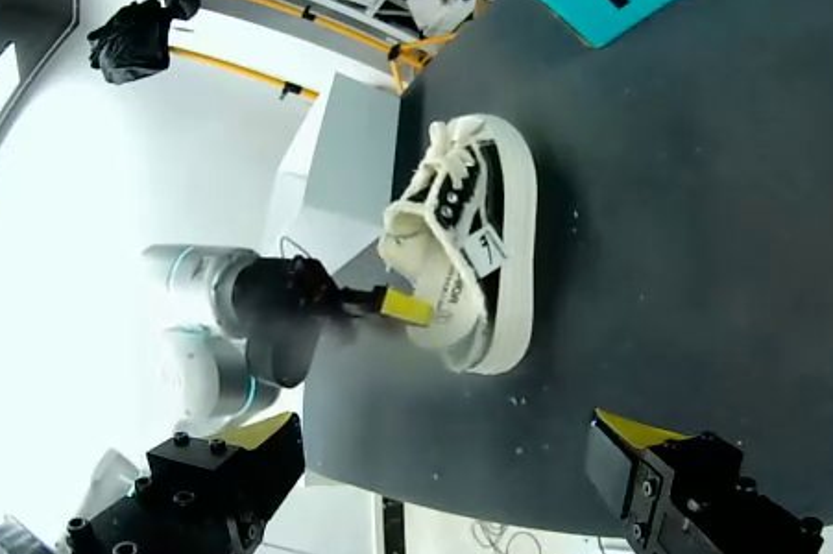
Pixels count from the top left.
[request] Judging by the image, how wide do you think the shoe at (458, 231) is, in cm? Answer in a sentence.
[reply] To fit around the shoe at (458, 231), the fingers should spread 13.5 centimeters.
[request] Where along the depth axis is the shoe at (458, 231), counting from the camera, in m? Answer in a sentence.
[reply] From the lens, the shoe at (458, 231) is about 0.309 meters away.
